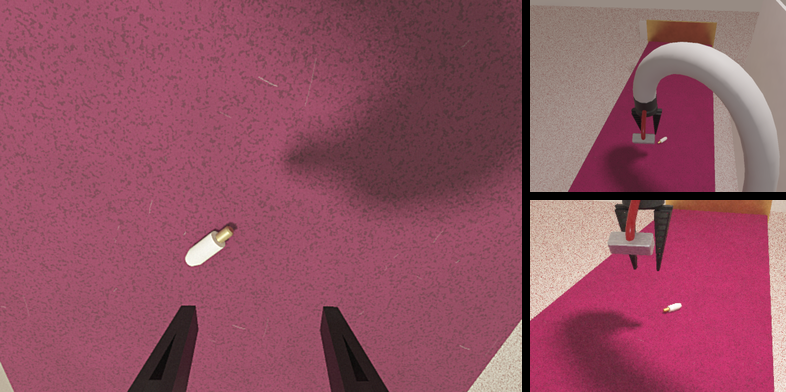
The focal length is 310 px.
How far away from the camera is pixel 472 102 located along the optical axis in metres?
0.198

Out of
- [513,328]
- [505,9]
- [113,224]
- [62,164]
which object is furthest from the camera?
[513,328]

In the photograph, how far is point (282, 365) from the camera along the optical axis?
1.083ft

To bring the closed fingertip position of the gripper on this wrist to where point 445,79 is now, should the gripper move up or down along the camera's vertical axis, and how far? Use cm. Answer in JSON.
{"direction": "up", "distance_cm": 11.3}

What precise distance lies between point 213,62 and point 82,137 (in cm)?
10.6

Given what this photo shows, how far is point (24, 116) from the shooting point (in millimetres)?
207

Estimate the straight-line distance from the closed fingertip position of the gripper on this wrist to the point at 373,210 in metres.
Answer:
0.163

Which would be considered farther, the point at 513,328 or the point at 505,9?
the point at 513,328

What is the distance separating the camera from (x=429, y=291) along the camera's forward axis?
0.908ft

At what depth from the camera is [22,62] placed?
191 mm

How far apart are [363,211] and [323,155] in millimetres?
58

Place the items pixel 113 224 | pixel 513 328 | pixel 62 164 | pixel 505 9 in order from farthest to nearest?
1. pixel 513 328
2. pixel 113 224
3. pixel 62 164
4. pixel 505 9

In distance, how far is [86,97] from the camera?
0.200 m

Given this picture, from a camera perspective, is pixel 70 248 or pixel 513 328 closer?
pixel 70 248

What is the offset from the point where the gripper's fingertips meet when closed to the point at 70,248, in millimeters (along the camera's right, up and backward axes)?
(-158, -3, -156)

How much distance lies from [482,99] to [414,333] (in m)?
0.223

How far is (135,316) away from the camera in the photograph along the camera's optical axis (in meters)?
0.298

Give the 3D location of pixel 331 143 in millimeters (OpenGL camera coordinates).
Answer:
(49, 36, -213)

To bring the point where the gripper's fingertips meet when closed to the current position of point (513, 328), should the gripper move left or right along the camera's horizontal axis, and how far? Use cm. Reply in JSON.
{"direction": "right", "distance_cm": 24.3}

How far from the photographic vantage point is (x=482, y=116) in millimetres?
202

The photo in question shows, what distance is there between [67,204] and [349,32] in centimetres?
23.2

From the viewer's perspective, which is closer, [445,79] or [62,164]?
[445,79]

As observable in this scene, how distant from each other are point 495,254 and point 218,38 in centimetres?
27.1

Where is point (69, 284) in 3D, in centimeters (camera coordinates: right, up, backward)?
(-17.3, -8.0, -27.9)

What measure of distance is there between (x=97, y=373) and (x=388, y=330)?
315 millimetres

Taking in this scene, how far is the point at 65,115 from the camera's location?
206 millimetres

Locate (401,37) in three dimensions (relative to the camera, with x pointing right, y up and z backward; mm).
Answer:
(82, 93, -181)
